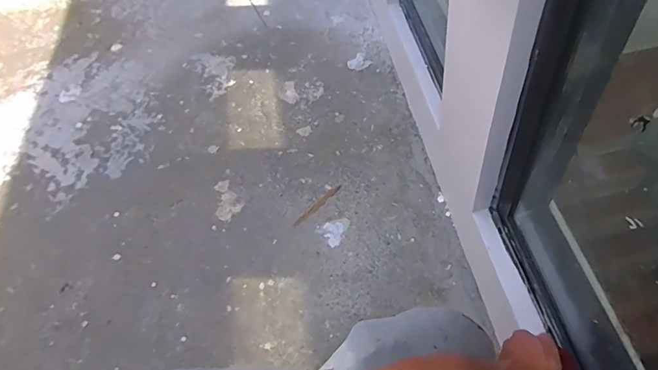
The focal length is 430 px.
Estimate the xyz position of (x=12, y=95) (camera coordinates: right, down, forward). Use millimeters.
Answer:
(-953, -276, 1455)

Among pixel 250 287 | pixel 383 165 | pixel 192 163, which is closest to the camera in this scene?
pixel 250 287

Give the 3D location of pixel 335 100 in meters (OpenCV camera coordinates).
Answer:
(0.024, -0.242, 1.216)

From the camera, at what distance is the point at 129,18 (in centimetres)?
158.1

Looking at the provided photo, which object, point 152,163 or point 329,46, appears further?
point 329,46

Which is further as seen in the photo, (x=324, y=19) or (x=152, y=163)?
(x=324, y=19)

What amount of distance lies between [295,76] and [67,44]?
79.7 centimetres

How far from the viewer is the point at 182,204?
3.656 feet

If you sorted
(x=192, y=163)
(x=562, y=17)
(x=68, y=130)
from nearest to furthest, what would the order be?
(x=562, y=17)
(x=192, y=163)
(x=68, y=130)

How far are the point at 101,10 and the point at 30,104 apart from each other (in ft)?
1.445

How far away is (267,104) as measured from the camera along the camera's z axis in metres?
1.256

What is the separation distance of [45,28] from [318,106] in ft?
3.437

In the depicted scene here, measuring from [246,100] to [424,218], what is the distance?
0.630m

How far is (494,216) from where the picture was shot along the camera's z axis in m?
0.763

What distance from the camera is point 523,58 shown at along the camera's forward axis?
1.579 feet

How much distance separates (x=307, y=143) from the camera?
1.155 m

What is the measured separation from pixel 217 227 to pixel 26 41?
106.3 cm

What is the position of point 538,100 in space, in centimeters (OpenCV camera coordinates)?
(26.3, -10.5, 49.8)

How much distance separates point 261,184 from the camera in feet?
3.600

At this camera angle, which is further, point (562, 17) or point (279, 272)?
point (279, 272)

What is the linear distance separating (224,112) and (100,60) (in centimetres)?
50.2

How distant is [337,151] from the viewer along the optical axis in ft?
3.656

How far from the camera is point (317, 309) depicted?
90.2cm
